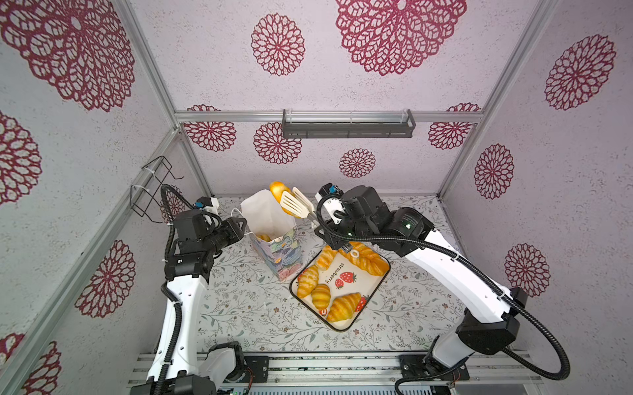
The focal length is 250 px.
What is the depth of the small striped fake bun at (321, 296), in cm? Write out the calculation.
Edges: (321, 283), (321, 309)
Actual size ≈ 8.9 cm
Size in pixels = 309 - 283 = 26 px
Depth = focal length · actual size / size in pixels = 250 · 8.9 / 26 = 85.6 cm
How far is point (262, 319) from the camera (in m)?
0.858
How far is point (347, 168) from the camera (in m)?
1.179
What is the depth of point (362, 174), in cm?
120.6
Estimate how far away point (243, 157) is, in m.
1.110
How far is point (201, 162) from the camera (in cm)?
112.1
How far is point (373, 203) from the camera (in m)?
0.468
